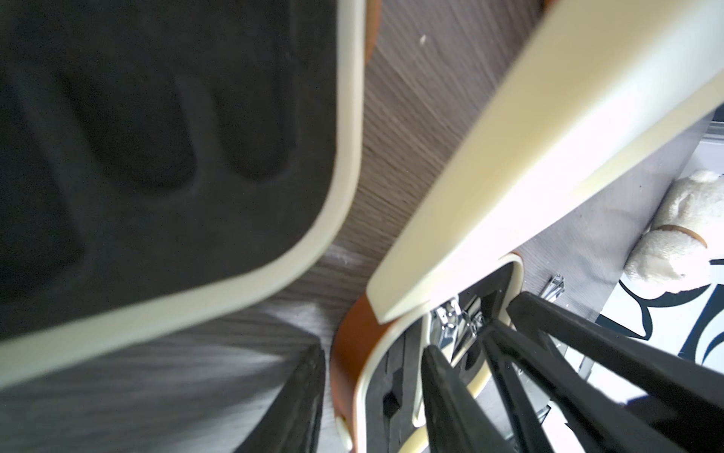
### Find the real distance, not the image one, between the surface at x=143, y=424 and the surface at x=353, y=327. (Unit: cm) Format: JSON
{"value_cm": 6.1}

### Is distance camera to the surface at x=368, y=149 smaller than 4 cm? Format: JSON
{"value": false}

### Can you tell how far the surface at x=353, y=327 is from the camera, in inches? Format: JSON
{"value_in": 3.6}

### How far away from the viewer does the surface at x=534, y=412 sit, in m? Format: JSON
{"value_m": 0.114}

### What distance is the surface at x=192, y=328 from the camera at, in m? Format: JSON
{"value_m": 0.065}

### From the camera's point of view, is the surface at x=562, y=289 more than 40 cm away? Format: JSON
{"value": false}

